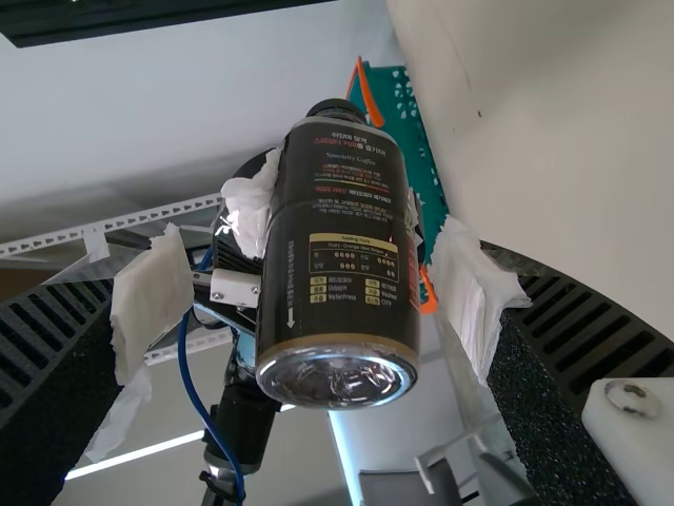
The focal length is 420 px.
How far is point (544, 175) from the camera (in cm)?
35.5
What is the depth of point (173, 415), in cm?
231.8
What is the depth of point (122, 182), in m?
1.171
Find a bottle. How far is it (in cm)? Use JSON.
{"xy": [339, 264], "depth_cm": 15.0}
